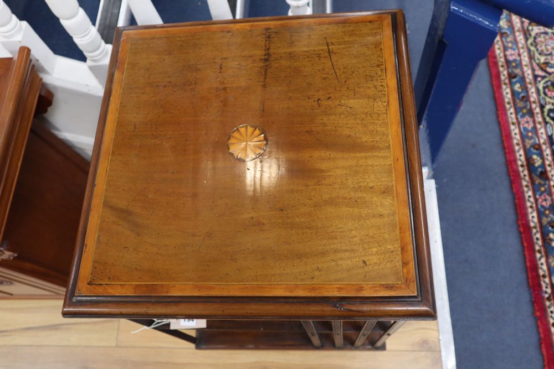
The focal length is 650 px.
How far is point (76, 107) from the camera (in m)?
1.20
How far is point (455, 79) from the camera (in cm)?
100.5
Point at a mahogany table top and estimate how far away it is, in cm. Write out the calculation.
Position in the image: (257, 174)
Edge pixels: (83, 216), (415, 135)
Span in pixels = sqrt((415 - 83)^2 + (216 - 135)^2) = 342 px
Physical span ≈ 45.3 cm
Depth = focal length * physical span / span in pixels = 650 * 45.3 / 342 = 86.1 cm
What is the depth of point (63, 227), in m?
1.20
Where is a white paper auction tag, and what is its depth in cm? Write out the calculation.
Position in the image: (187, 323)
Edge pixels: (169, 324), (205, 323)
Span in pixels = sqrt((205 - 169)^2 + (324 - 323)^2) = 36 px
Physical span ≈ 6.2 cm
Depth = focal length * physical span / span in pixels = 650 * 6.2 / 36 = 111.9 cm
